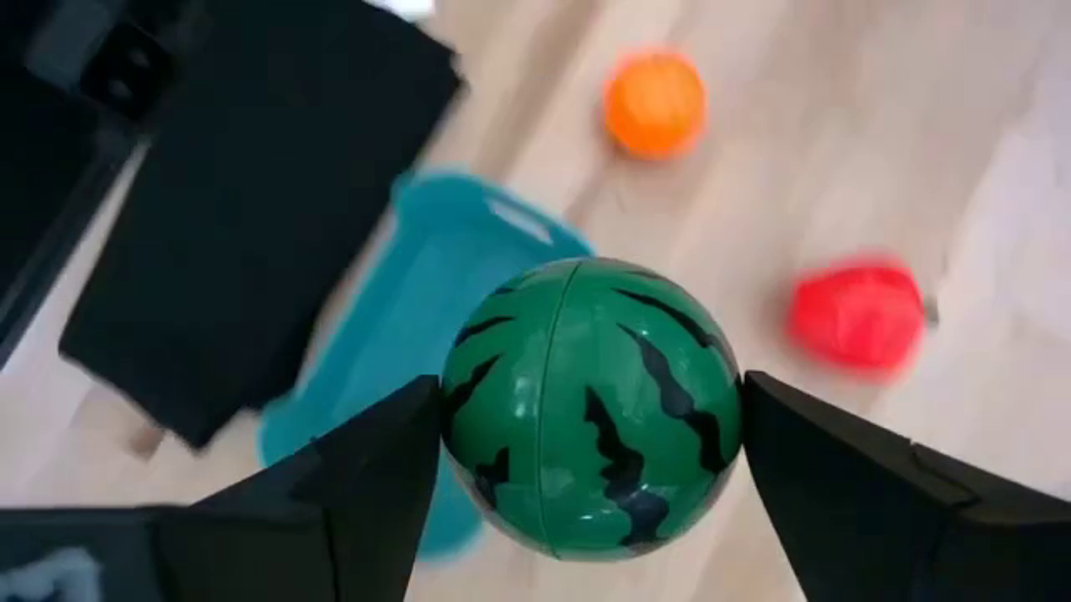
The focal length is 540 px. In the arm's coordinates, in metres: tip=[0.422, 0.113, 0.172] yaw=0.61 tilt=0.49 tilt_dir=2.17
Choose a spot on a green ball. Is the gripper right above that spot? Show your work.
Green ball: at (593, 407)
Spot straight below the gripper: (589, 396)
Gap right in the picture ≈ -0.001 m
Gap up in the picture ≈ 0.000 m
Picture right, in the arm's axes = (cos(yaw), sin(yaw)) = (cos(0.61), sin(0.61)) = (0.820, 0.573)
Picture up, in the arm's axes = (-sin(yaw), cos(yaw)) = (-0.573, 0.820)
Move = gap right × picture right + gap up × picture up = -0.001 × (0.820, 0.573) + 0.000 × (-0.573, 0.820) = (-0.001, -0.001) m
Target = tip + move = (0.422, 0.113) + (-0.001, -0.001) = (0.421, 0.112) m
Distance to move = √((-0.001)² + (-0.001)²) = 0.001 m
Lined up (within 0.02 m)? 0.001 < 0.02, so yes
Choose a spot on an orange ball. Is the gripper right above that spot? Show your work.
Orange ball: at (656, 94)
Spot straight below the gripper: (589, 396)
Gap right in the picture ≈ 0.048 m
Gap up in the picture ≈ 0.140 m
Picture right, in the arm's axes = (cos(yaw), sin(yaw)) = (cos(0.61), sin(0.61)) = (0.820, 0.573)
Picture up, in the arm's axes = (-sin(yaw), cos(yaw)) = (-0.573, 0.820)
Move = gap right × picture right + gap up × picture up = 0.048 × (0.820, 0.573) + 0.140 × (-0.573, 0.820) = (-0.041, 0.142) m
Target = tip + move = (0.422, 0.113) + (-0.041, 0.142) = (0.381, 0.255) m
Distance to move = √((-0.041)² + 0.142²) = 0.148 m
Lined up (within 0.02 m)? 0.148 ≥ 0.02, so no
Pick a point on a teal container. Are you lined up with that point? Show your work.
Teal container: at (474, 236)
Spot straight below the gripper: (589, 396)
Gap right in the picture ≈ -0.042 m
Gap up in the picture ≈ 0.076 m
Picture right, in the arm's axes = (cos(yaw), sin(yaw)) = (cos(0.61), sin(0.61)) = (0.820, 0.573)
Picture up, in the arm's axes = (-sin(yaw), cos(yaw)) = (-0.573, 0.820)
Move = gap right × picture right + gap up × picture up = -0.042 × (0.820, 0.573) + 0.076 × (-0.573, 0.820) = (-0.078, 0.038) m
Target = tip + move = (0.422, 0.113) + (-0.078, 0.038) = (0.344, 0.151) m
Distance to move = √((-0.078)² + 0.038²) = 0.087 m
Lined up (within 0.02 m)? 0.087 ≥ 0.02, so no
